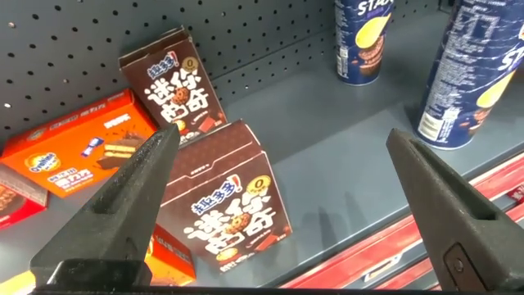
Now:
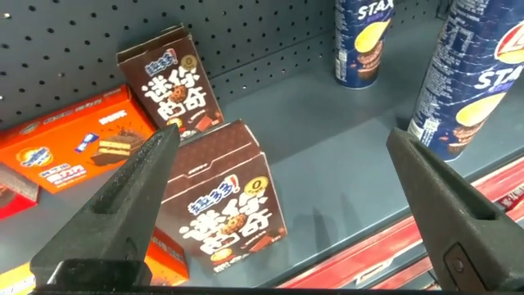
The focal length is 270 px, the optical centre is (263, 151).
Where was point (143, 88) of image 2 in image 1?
[146, 91]
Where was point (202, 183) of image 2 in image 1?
[205, 183]
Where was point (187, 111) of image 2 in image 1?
[189, 112]
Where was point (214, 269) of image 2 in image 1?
[221, 268]
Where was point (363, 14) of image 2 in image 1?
[362, 9]
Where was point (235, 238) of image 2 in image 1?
[240, 237]
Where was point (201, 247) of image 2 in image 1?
[206, 247]
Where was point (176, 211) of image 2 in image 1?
[180, 211]
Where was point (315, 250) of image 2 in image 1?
[321, 247]
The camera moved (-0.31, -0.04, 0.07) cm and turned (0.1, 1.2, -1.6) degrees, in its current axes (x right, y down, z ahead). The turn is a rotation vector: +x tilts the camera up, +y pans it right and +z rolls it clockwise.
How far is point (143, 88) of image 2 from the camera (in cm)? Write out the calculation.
Match in image 1: (146, 91)
Lens distortion: small
With the camera's turn undone = (146, 91) rotated by (-0.1, -1.2, 1.6) degrees = (141, 88)
Parallax in x = 141 - 143 = -2 px, too small to triangulate
Depth ~ 34.5 cm
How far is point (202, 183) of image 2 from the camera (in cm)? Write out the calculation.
Match in image 1: (205, 183)
Lens distortion: small
With the camera's turn undone = (205, 183) rotated by (-0.1, -1.2, 1.6) degrees = (198, 182)
Parallax in x = 198 - 202 = -4 px, too small to triangulate
Depth ~ 17.7 cm
